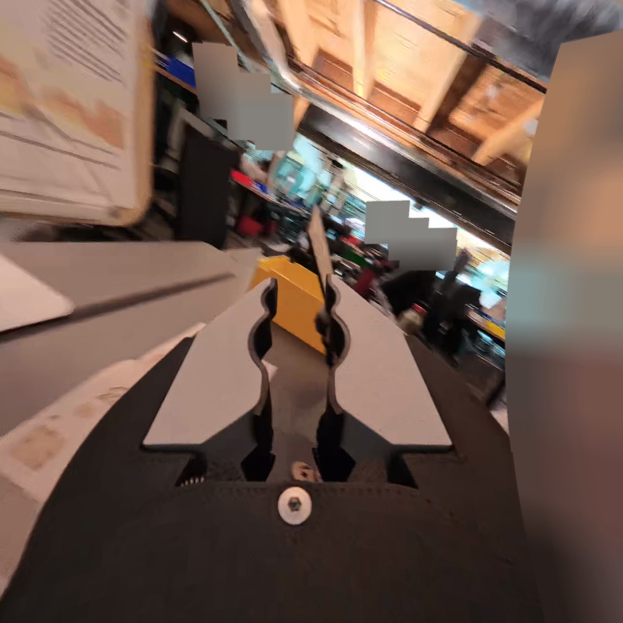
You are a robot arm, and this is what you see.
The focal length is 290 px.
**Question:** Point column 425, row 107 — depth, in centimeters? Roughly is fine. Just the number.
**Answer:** 446

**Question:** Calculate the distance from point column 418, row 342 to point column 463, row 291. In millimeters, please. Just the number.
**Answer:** 2400

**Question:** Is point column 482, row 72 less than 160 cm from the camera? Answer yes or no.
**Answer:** no

